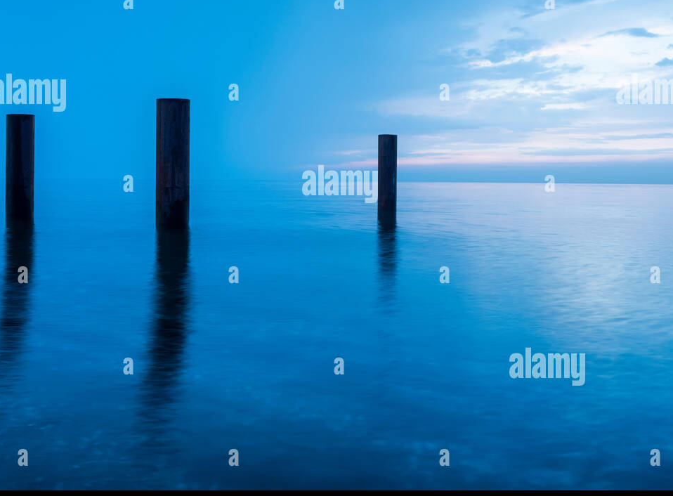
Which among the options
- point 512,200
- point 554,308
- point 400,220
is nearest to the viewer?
point 554,308

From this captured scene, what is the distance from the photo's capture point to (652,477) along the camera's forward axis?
15.6 ft

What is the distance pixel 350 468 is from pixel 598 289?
9514mm

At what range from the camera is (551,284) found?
13.6 m

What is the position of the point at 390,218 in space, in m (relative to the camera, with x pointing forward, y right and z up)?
(23.89, 1.79, 1.00)

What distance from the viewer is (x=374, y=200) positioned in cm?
5603

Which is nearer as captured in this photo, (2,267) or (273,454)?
(273,454)

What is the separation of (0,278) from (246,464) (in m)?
10.4

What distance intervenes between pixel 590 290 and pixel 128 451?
999 centimetres

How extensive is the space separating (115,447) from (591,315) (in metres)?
7.72

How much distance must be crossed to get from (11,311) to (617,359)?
8144 mm

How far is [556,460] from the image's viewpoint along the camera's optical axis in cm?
502

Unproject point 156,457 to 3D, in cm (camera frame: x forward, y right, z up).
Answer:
(494, -122, -142)

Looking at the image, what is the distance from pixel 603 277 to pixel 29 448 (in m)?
12.2

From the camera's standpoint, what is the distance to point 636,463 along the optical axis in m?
4.99

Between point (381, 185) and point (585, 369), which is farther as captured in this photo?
point (381, 185)

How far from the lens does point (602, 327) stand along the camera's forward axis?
983 cm

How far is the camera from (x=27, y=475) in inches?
182

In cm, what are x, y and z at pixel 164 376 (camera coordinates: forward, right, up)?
(698, -166, -124)

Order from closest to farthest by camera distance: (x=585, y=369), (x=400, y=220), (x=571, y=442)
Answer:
(x=571, y=442) < (x=585, y=369) < (x=400, y=220)

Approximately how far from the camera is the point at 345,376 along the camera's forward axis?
7.21 meters

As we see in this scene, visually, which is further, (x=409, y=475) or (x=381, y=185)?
(x=381, y=185)
